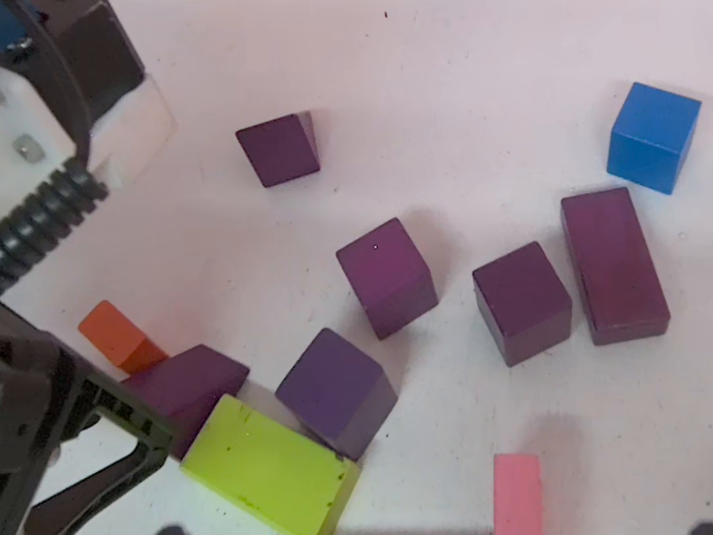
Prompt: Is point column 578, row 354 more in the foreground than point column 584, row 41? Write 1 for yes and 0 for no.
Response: 1

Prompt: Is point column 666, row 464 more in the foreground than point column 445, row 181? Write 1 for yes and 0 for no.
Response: 1

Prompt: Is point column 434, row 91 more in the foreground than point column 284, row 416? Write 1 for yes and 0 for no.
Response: 0

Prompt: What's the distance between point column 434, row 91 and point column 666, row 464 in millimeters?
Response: 204

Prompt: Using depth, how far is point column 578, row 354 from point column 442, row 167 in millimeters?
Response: 110

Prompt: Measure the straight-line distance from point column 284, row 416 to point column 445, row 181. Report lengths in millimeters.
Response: 124

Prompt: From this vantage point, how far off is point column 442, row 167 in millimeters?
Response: 324

